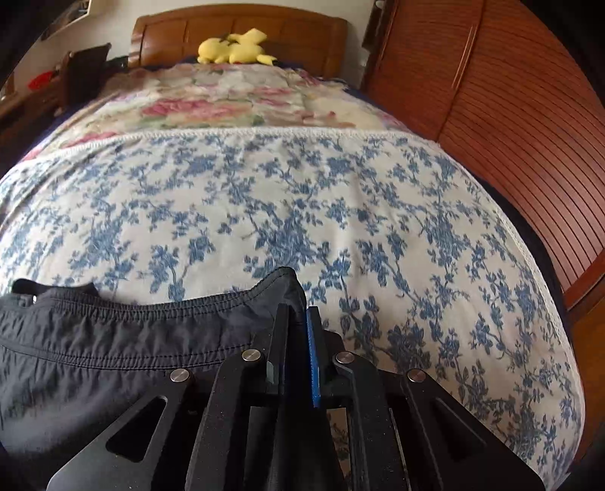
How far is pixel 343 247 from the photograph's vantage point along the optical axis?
0.829 feet

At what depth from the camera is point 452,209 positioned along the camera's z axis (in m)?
0.315

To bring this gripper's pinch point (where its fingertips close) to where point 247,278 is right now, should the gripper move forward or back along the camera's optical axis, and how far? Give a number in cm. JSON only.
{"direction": "forward", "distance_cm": 8.6}

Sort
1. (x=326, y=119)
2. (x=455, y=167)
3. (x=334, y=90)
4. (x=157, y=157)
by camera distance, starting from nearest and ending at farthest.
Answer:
1. (x=157, y=157)
2. (x=455, y=167)
3. (x=326, y=119)
4. (x=334, y=90)

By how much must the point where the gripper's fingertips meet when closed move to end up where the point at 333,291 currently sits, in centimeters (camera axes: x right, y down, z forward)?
(3.4, 0.3, 8.6)

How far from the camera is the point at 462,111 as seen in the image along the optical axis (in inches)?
19.67

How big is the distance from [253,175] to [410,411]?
33.2 cm

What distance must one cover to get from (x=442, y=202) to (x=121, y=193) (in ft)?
1.655

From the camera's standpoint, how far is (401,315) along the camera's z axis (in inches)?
8.19

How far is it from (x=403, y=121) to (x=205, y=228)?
972mm

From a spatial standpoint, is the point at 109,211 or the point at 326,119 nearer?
the point at 109,211

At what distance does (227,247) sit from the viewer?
236 mm

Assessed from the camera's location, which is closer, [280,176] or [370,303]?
[370,303]

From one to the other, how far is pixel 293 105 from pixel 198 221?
57.7cm

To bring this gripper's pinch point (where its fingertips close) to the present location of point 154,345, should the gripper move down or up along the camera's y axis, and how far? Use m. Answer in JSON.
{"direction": "down", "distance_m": 0.043}

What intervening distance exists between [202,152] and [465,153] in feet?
2.343

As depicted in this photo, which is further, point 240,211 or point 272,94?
point 272,94

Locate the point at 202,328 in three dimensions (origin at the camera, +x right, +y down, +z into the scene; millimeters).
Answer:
(-78, 65, 174)

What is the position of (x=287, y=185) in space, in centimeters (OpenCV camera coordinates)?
(-1.3, -9.2, 32.1)

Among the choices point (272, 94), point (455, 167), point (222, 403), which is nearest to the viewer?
point (222, 403)

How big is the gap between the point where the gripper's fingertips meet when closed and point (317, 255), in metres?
0.120

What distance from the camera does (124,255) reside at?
0.204 meters

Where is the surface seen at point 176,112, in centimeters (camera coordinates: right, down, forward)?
(-35.3, -40.4, 52.4)

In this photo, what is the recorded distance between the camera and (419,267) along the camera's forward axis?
25.1 centimetres

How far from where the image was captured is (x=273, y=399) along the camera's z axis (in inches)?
2.50

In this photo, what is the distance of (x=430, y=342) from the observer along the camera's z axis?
19.2 centimetres

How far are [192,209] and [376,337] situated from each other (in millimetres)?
250
